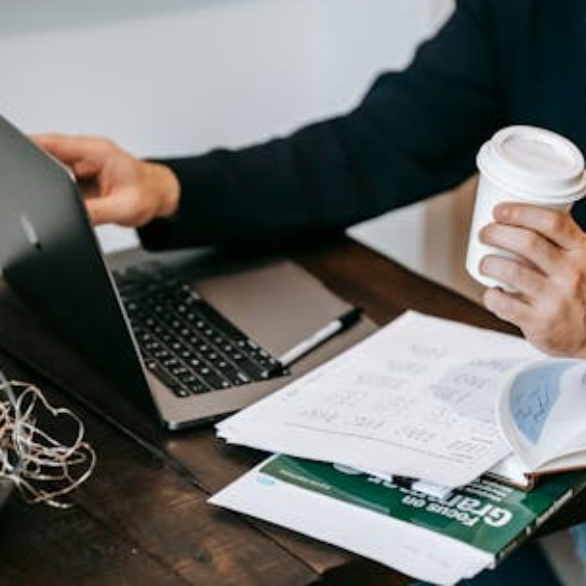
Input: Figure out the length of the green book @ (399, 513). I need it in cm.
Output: 25 cm
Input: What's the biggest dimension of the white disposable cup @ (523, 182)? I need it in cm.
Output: 11 cm
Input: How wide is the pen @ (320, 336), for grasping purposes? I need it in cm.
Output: 1 cm
